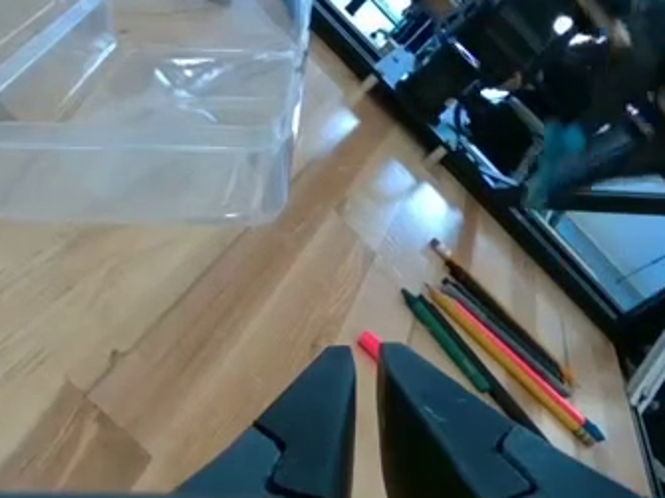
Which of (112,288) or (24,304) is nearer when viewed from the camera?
(24,304)

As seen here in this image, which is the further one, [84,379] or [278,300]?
[278,300]

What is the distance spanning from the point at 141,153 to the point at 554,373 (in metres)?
0.434

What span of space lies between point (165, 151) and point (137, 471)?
0.111m

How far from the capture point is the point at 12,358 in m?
0.209

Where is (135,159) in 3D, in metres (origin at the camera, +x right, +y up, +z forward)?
(-0.071, 0.032, 0.229)

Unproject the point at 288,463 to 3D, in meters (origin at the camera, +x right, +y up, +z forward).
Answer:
(-0.005, -0.022, 0.065)

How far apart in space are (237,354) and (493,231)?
1.565 feet

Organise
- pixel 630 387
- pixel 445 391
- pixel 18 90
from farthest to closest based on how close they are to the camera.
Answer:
pixel 630 387
pixel 18 90
pixel 445 391

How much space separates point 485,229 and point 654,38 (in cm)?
35.7

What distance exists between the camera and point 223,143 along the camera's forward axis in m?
0.224

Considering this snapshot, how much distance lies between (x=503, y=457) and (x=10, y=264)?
0.704 feet

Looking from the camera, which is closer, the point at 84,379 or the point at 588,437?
the point at 84,379

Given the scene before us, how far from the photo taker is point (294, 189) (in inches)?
17.04

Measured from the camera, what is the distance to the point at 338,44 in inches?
28.07

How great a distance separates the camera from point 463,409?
0.079 meters

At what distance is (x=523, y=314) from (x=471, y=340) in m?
0.138

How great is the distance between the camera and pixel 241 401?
0.271 metres

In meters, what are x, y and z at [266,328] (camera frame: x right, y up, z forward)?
(-0.033, -0.039, 0.316)

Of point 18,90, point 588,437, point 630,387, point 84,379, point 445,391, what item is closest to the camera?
point 445,391

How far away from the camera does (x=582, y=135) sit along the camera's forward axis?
359 mm

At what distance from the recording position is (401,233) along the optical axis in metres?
0.516

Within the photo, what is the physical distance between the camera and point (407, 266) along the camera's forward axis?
1.581 feet
